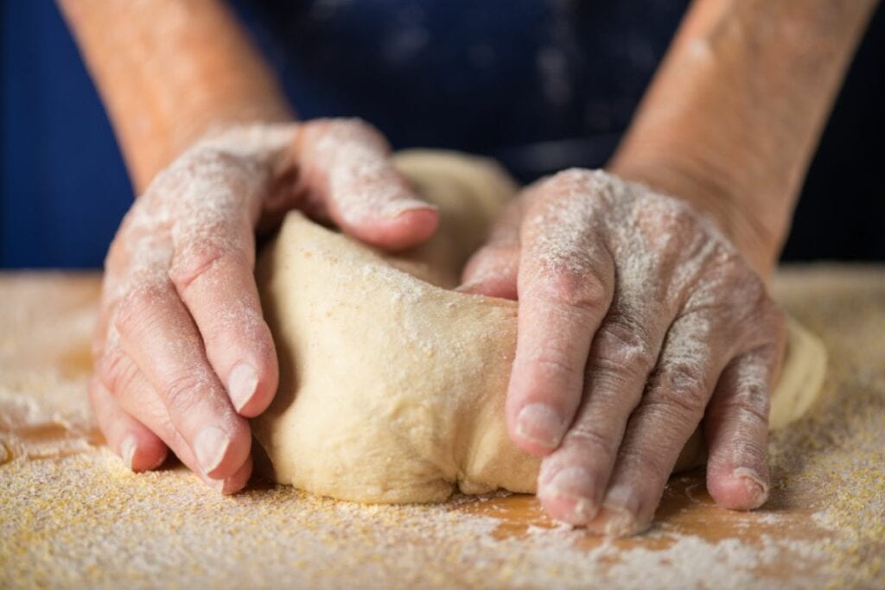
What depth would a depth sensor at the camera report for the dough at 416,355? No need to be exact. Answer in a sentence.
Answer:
The dough at 416,355 sits 453 mm from the camera.
